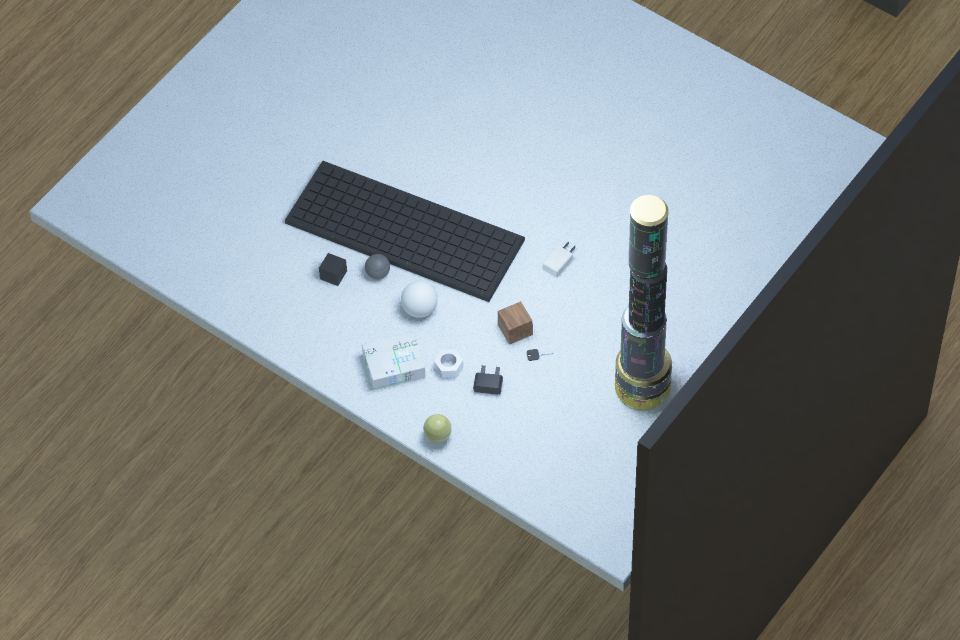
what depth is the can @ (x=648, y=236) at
About 13.2 feet.

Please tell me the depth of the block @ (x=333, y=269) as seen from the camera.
About 14.7 feet.

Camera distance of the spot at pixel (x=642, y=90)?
About 15.4 feet.

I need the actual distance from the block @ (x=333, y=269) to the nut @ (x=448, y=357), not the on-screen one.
About 0.8 feet.

